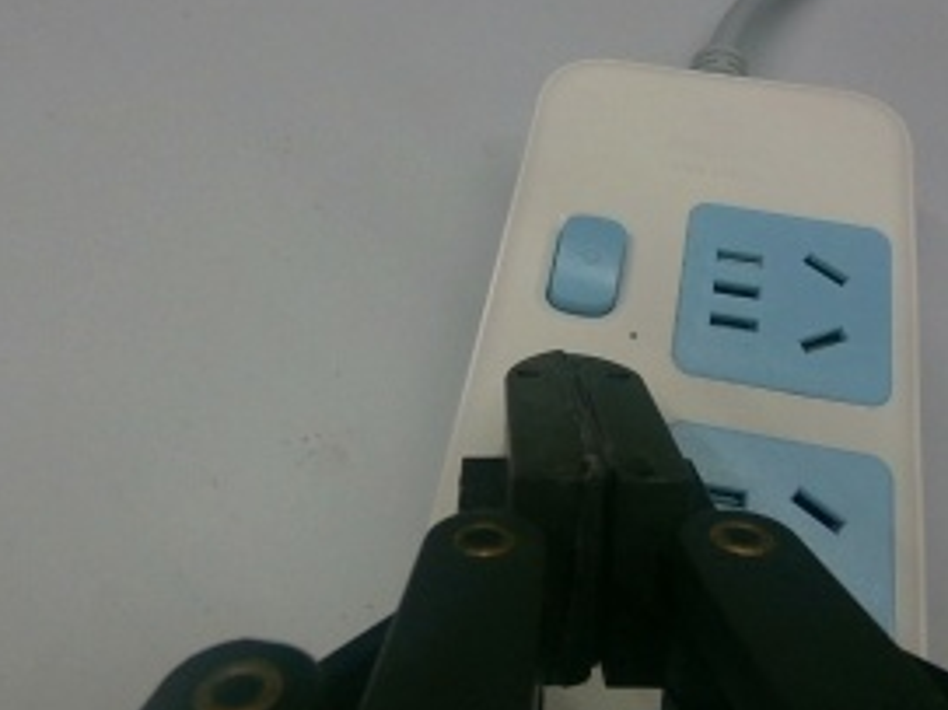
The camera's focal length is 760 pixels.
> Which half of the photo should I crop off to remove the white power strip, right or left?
Right.
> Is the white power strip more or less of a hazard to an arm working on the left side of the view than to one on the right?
Less.
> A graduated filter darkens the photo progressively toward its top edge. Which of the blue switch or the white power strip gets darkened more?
The white power strip.
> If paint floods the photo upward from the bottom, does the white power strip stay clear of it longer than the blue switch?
Yes.
